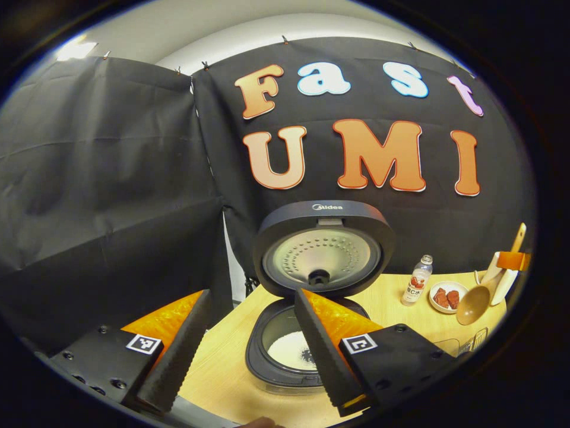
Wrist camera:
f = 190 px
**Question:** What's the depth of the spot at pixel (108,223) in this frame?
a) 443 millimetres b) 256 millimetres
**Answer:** a) 443 millimetres

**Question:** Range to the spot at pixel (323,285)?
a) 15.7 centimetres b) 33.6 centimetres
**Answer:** b) 33.6 centimetres

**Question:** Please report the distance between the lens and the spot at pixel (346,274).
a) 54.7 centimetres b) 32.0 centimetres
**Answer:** b) 32.0 centimetres

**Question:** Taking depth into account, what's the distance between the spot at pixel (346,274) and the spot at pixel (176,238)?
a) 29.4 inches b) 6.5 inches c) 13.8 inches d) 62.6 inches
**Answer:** a) 29.4 inches

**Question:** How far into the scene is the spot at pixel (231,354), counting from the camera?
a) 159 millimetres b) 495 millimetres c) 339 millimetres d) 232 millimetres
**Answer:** c) 339 millimetres

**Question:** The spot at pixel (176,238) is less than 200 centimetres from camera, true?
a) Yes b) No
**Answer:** a) Yes

